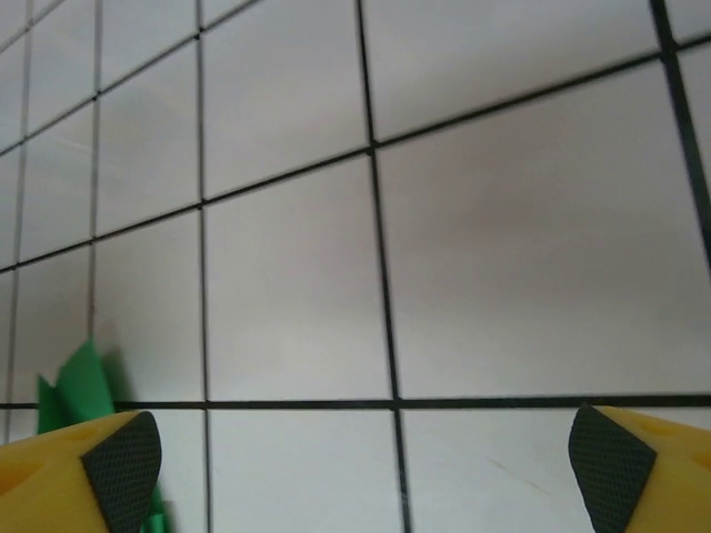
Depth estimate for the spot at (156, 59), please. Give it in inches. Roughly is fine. 10 in
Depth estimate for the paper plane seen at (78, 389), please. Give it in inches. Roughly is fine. 10 in
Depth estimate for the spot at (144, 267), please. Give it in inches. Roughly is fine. 10 in
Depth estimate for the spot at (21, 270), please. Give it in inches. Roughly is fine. 12 in
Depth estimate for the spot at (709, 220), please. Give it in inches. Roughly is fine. 5 in
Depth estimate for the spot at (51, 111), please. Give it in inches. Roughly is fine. 13 in
